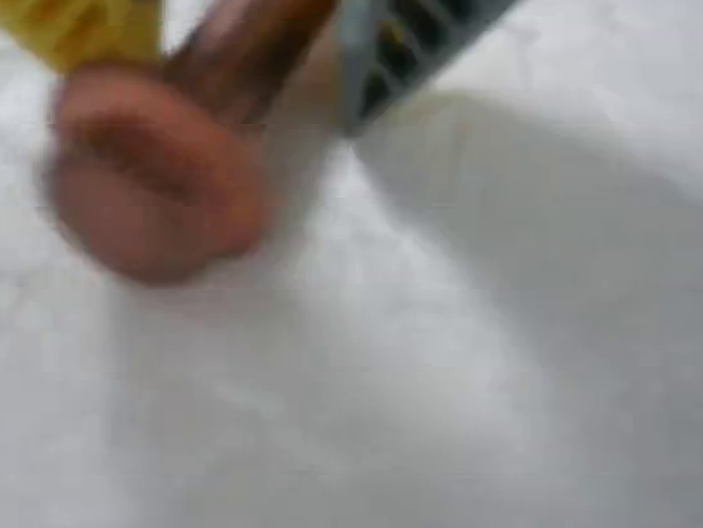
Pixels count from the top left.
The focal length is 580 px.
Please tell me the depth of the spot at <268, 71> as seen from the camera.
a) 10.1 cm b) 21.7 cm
a) 10.1 cm
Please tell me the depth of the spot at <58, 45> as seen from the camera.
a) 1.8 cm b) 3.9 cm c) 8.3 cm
c) 8.3 cm
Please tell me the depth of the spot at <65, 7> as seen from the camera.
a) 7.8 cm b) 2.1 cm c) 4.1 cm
a) 7.8 cm
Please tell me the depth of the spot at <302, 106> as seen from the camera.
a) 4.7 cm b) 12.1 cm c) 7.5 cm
b) 12.1 cm
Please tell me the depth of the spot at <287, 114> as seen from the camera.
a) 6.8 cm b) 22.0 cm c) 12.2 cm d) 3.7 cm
c) 12.2 cm
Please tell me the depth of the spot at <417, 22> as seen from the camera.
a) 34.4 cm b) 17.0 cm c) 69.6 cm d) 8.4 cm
d) 8.4 cm
